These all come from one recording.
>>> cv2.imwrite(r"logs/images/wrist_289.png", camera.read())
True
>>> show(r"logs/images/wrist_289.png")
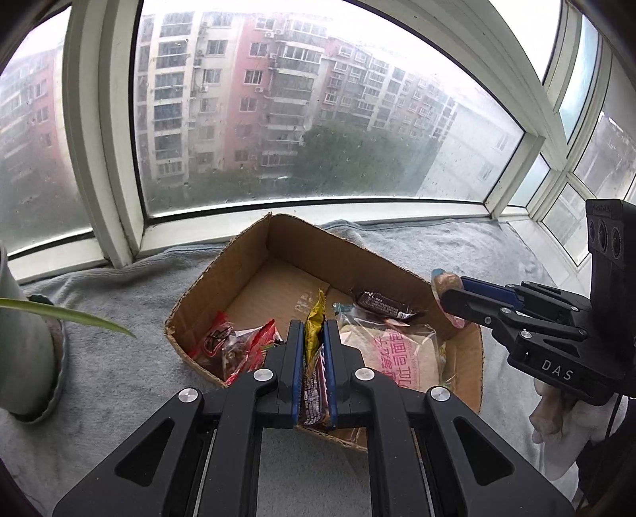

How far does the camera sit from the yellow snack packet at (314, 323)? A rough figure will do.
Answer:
about 118 millimetres
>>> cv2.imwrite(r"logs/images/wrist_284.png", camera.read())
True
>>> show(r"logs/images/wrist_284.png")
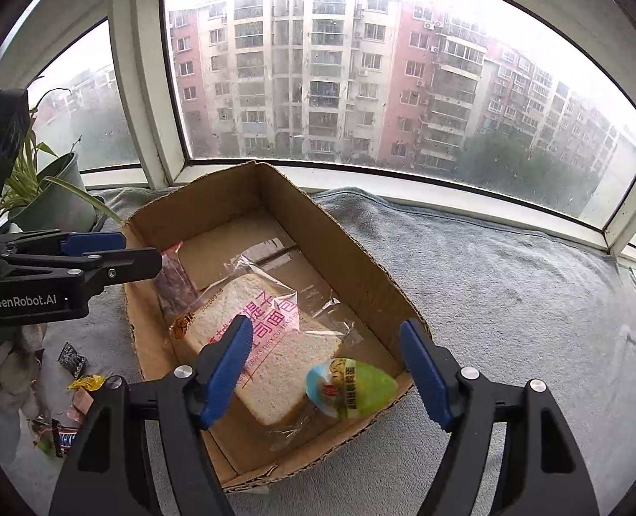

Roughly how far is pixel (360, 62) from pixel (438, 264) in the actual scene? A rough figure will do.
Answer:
about 241 millimetres
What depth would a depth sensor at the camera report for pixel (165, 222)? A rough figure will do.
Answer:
about 240 millimetres
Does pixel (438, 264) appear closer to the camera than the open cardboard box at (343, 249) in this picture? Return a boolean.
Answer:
false
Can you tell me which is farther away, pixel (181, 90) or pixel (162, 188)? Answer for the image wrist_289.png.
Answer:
pixel (162, 188)
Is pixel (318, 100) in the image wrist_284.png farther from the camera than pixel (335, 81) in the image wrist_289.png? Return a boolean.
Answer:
true
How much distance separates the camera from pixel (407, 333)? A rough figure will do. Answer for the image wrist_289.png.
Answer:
about 209 millimetres
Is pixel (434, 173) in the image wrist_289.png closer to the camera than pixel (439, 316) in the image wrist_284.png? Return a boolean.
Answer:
false
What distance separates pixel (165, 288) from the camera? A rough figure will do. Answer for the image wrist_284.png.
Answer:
about 181 millimetres
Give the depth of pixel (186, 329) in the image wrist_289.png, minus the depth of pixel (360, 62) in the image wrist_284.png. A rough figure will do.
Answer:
-50 millimetres
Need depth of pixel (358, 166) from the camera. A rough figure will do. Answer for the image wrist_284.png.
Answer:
about 326 millimetres
